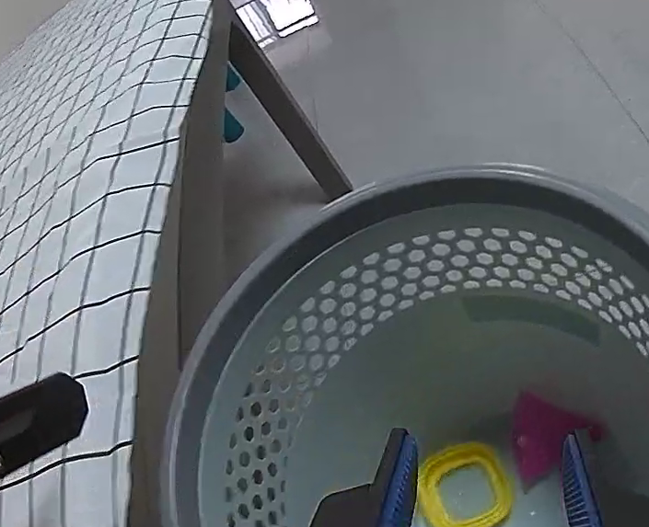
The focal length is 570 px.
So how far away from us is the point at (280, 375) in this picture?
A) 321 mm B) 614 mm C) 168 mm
A
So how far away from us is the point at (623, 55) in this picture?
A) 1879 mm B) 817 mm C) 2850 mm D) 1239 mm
D
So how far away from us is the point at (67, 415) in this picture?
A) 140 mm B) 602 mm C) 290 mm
A
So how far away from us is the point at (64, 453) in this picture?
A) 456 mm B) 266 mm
B
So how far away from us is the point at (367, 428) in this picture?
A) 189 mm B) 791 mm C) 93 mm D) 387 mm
D
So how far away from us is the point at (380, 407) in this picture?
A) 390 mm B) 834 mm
A
